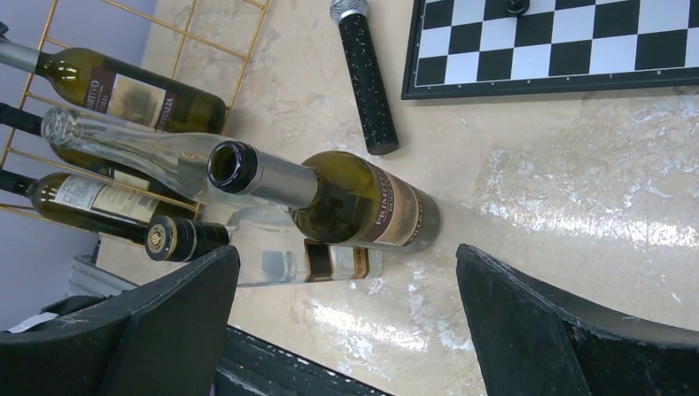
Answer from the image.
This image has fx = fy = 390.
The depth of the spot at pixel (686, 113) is 34.5 cm.
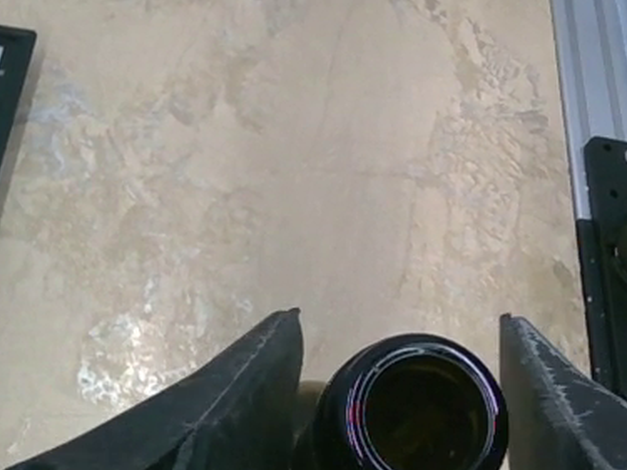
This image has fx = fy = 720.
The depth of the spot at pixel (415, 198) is 47.1 cm.
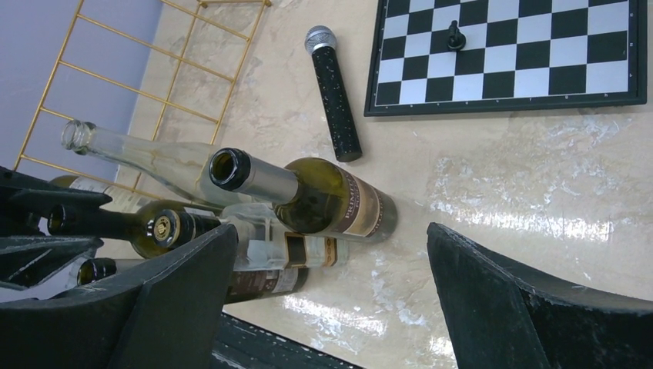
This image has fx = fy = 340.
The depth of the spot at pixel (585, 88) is 36.8 cm.
